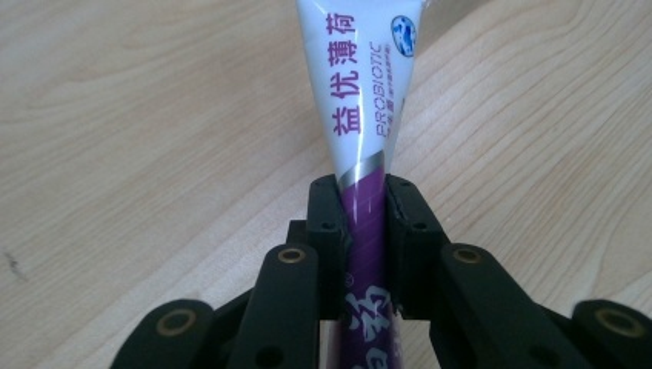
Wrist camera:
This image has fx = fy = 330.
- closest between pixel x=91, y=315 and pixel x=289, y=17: pixel x=91, y=315
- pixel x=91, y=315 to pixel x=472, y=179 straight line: 7.0 inches
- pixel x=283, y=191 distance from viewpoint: 6.0 inches
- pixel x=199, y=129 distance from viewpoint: 6.3 inches
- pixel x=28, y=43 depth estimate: 6.7 inches
